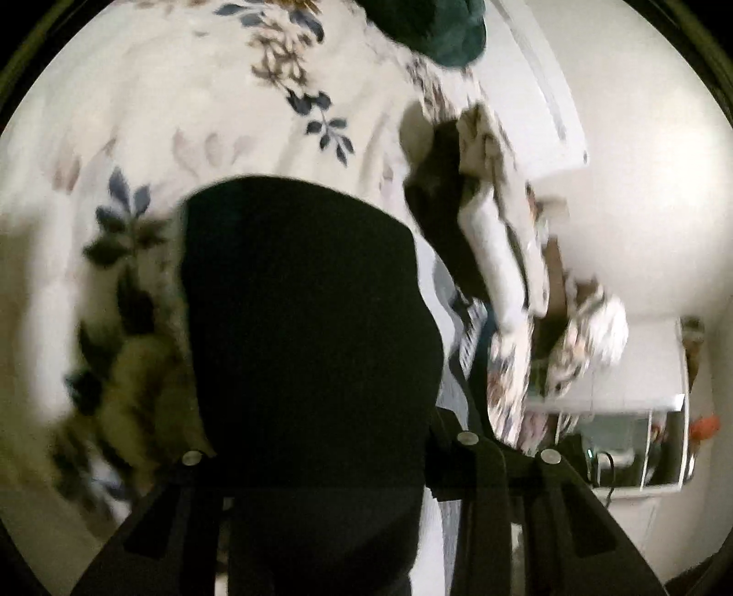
1. What's the camera depth reading for the black garment @ column 303, row 349?
A: 13.3cm B: 5.0cm C: 8.1cm
C
2. Along the viewing direction, how far away is the bed cover @ column 193, row 106?
A: 11.5cm B: 2.5cm C: 5.4cm
A
3. Looking at this photo, what's the depth of pixel column 405, row 195?
A: 28.5cm B: 6.1cm C: 2.8cm D: 13.2cm
A
4. How far from the camera would you say pixel column 367, row 79 is?
A: 17.4cm B: 12.2cm C: 35.5cm D: 24.9cm
D
